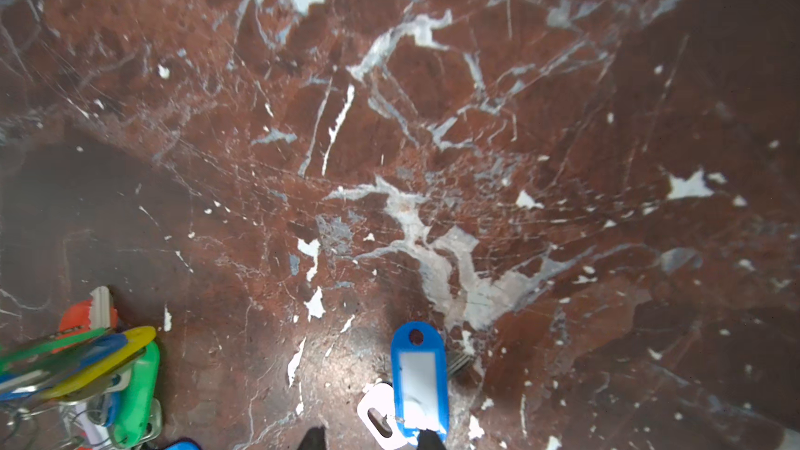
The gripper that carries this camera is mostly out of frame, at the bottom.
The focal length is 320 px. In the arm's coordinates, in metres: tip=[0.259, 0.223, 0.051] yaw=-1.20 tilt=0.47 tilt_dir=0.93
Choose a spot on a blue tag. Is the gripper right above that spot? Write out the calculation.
Blue tag: pixel (417, 343)
Spot straight below the gripper: (389, 380)
Gap right in the image ≈ 0.012 m
Gap up in the image ≈ 0.018 m
Image right, in the arm's axes = (cos(yaw), sin(yaw)) = (cos(-1.20), sin(-1.20)) = (0.362, -0.932)
Image up, in the arm's axes = (-sin(yaw), cos(yaw)) = (0.932, 0.362)
Move = gap right * image right + gap up * image up = 0.012 * (0.362, -0.932) + 0.018 * (0.932, 0.362) = (0.021, -0.005) m
Goal = tip + move = (0.259, 0.223) + (0.021, -0.005) = (0.280, 0.218) m
Distance to move = sqrt(0.021^2 + (-0.005)^2) = 0.022 m
Lined up (within 0.02 m)? 0.022 >= 0.02, so no
